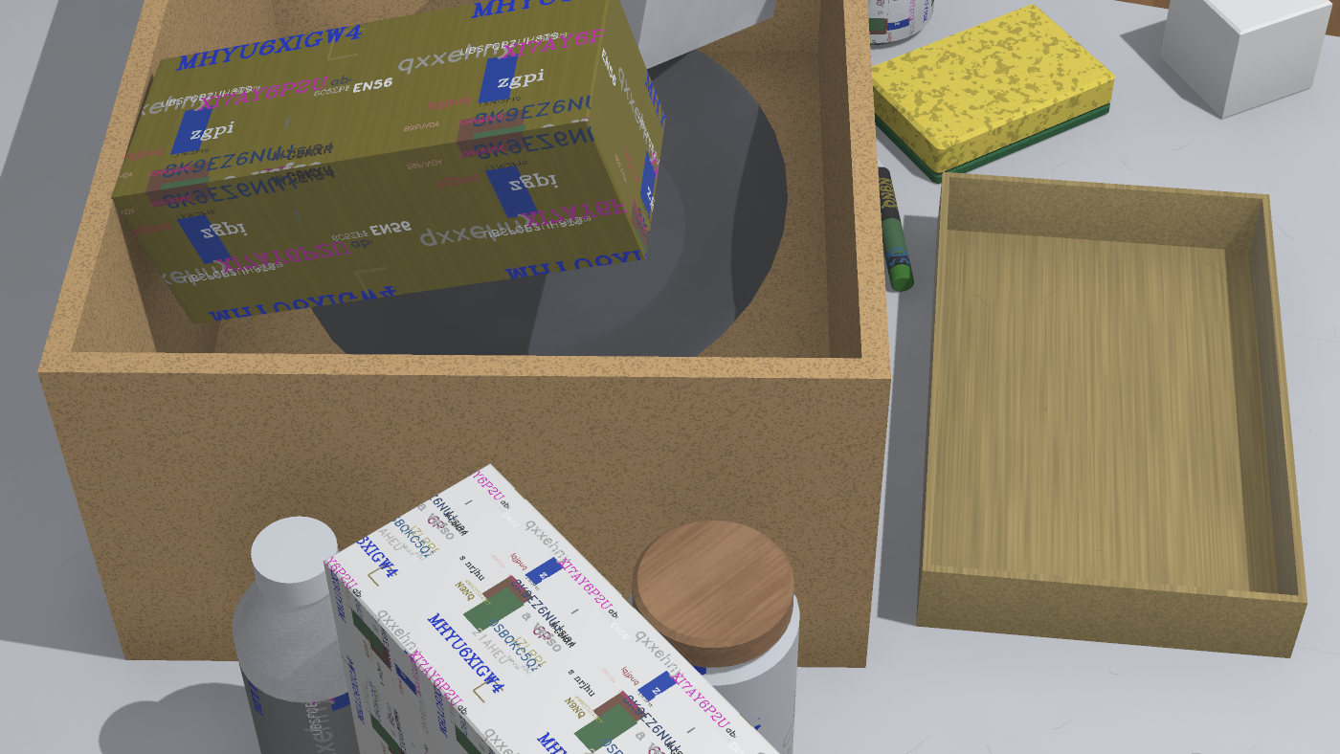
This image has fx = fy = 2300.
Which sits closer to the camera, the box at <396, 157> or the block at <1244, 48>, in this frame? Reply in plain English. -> Pretty sure it's the box.
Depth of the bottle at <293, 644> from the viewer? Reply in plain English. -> Close to 80.8 centimeters.
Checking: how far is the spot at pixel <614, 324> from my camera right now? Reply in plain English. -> It's about 97.9 centimeters away.
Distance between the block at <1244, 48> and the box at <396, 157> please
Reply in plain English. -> It's about 48.3 centimeters.
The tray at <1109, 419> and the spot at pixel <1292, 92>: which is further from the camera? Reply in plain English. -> Probably the spot at pixel <1292, 92>.
